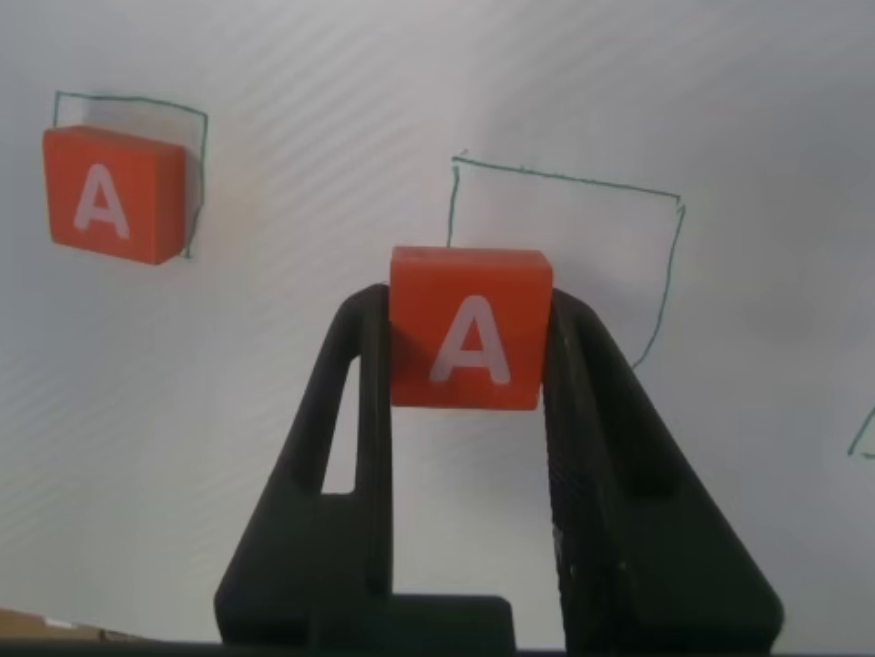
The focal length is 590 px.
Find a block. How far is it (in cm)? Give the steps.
Pixel: (467, 292)
Edge pixels: (467, 408), (472, 249)
Apparent size = √((472 − 467)² + (408 − 249)²) = 159 px
True size ≈ 3.1 cm
Distance = focal length × true size / apparent size = 590 × 3.1 / 159 = 11.5 cm
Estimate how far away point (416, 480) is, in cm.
18.8
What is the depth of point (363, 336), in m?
0.106
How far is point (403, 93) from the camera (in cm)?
14.3
